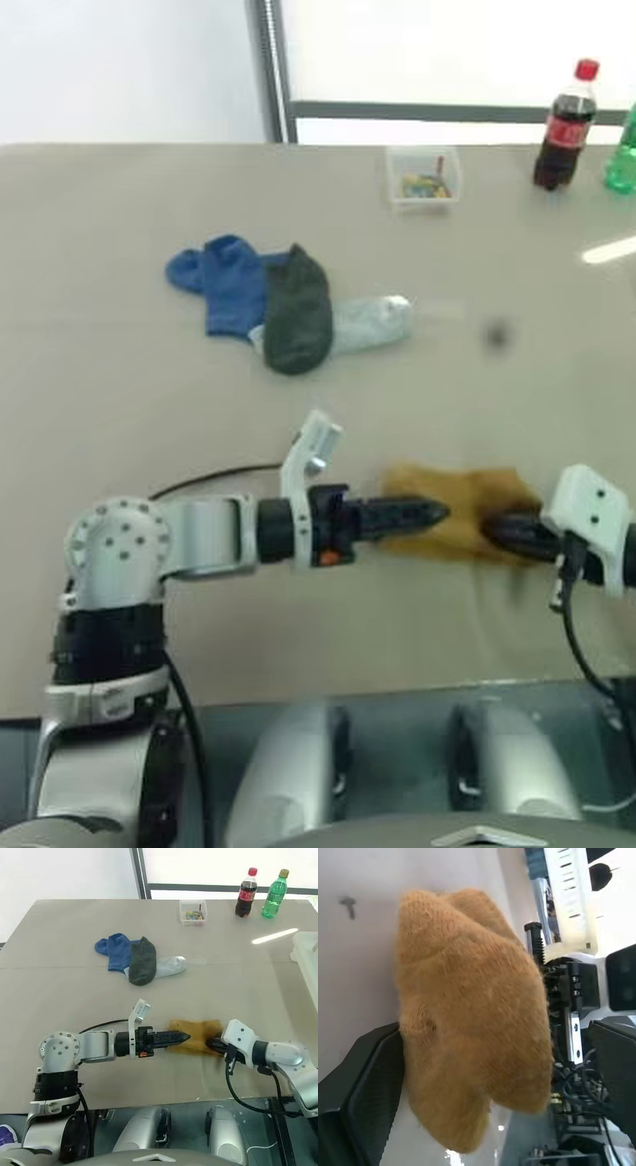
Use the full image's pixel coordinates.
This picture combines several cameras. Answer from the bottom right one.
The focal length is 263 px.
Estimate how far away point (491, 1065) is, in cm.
7.3
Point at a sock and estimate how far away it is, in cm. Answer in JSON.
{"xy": [470, 1027], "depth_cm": 7.4}
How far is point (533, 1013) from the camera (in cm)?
7.0
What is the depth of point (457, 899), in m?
0.10
